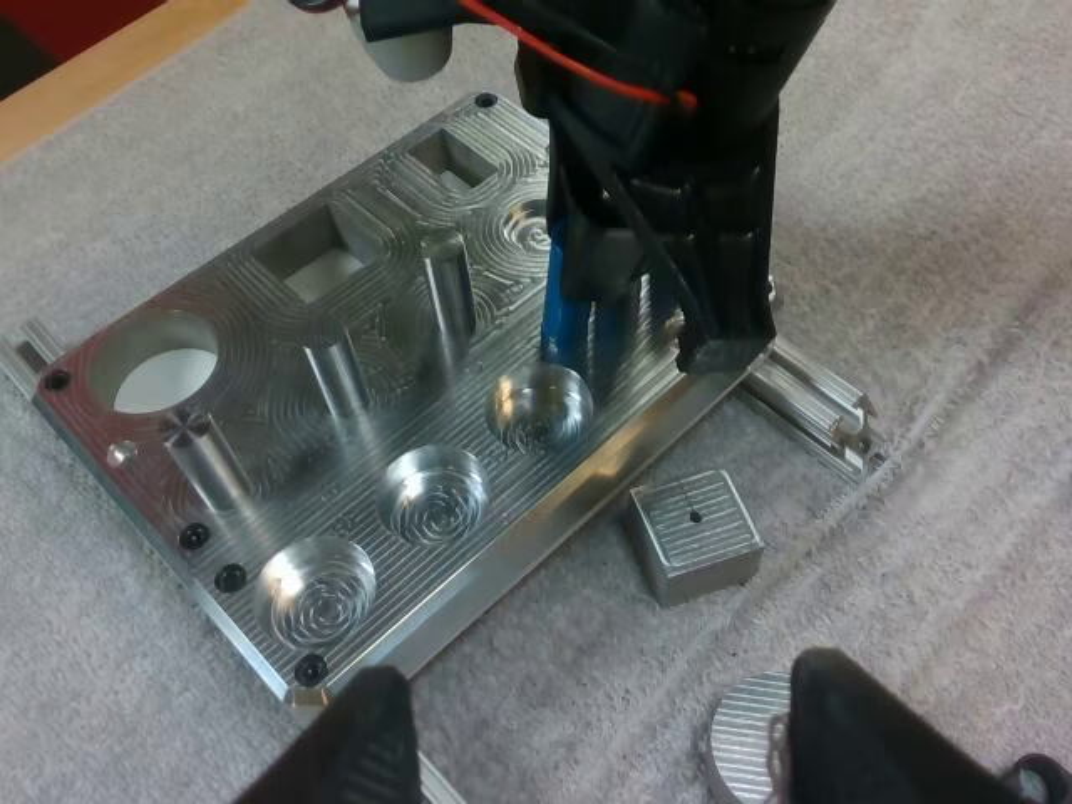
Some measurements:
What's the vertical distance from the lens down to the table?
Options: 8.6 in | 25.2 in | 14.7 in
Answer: 14.7 in
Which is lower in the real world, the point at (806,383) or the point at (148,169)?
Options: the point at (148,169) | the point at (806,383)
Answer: the point at (148,169)
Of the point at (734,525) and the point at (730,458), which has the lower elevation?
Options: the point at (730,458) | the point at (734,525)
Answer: the point at (730,458)
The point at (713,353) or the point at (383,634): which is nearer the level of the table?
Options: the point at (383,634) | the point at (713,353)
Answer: the point at (383,634)
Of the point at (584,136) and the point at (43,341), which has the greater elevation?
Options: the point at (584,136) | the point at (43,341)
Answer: the point at (584,136)
